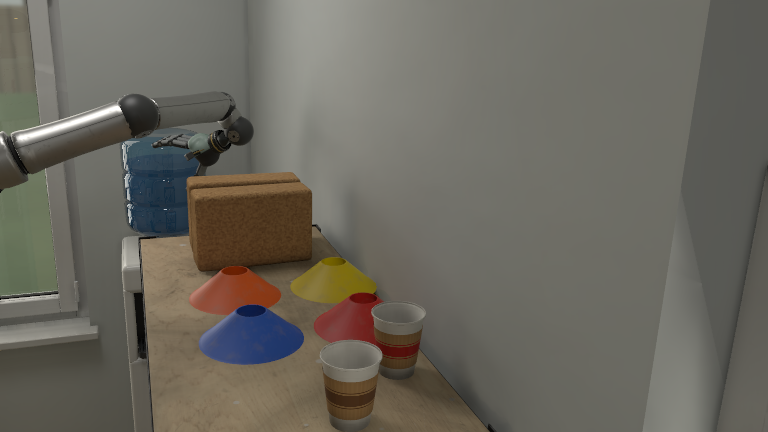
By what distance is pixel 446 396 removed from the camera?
3.060ft

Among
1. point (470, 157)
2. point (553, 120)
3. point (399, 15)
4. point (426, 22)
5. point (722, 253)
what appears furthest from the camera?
point (399, 15)

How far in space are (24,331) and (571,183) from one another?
2403 mm

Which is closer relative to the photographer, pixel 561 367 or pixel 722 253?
pixel 722 253

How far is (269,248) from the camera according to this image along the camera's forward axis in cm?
137.0

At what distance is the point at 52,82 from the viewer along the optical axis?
2371 mm

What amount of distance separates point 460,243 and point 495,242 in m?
0.100

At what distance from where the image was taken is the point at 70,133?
4.842 ft

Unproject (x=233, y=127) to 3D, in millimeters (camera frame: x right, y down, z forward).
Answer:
(-389, -229, 1798)

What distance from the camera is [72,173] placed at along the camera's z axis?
249.4 centimetres

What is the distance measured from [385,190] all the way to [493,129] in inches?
16.02

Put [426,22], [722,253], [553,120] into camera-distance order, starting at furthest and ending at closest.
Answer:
[426,22]
[553,120]
[722,253]

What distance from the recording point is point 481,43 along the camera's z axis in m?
0.855

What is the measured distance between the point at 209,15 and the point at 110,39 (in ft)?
1.114

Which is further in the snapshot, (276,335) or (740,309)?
(276,335)

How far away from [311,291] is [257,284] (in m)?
0.096

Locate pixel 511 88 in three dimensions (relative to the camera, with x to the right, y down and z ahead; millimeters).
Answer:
(146, -146, 795)

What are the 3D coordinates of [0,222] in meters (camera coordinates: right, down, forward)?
(-2.209, 0.037, 4.006)

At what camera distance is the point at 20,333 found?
2509mm

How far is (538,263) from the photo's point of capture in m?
0.766

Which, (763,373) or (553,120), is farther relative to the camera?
(553,120)

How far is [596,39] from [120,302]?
7.652ft

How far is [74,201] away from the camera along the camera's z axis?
252.3cm
